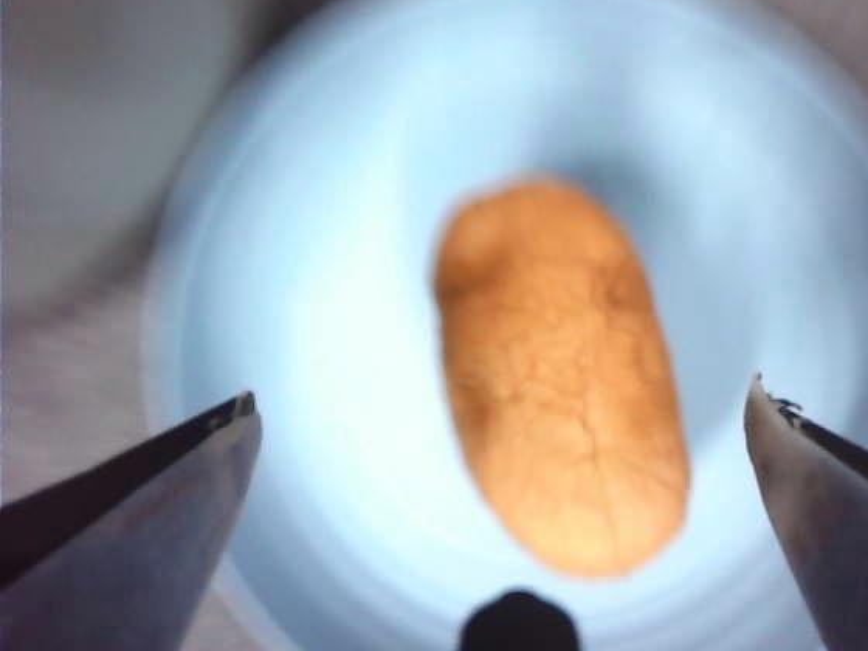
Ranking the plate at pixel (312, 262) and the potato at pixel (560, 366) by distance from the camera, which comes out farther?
plate

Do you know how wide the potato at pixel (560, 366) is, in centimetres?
5.1

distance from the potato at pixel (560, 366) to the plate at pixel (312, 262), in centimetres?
9.5

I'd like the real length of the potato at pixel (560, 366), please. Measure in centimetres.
9.2

